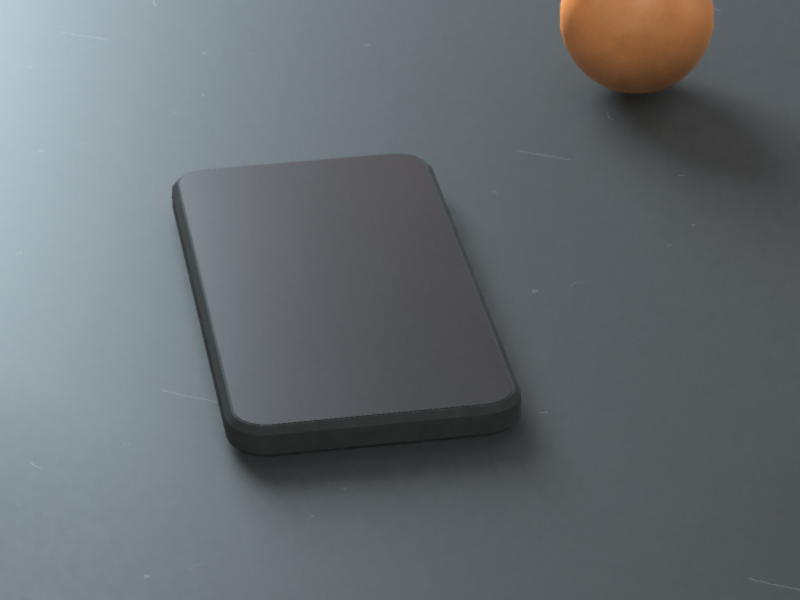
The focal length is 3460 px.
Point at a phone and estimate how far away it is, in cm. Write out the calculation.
Location: (340, 307)
Edge pixels: (198, 316), (480, 289)
Span in the image = √((480 - 198)² + (316 - 289)²) = 283 px
Real span ≈ 6.9 cm
Distance from the camera = focal length · real span / span in the image = 3460 · 6.9 / 283 = 84.4 cm
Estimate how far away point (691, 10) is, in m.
0.944
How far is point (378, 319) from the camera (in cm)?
83.1
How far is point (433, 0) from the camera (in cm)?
103.0
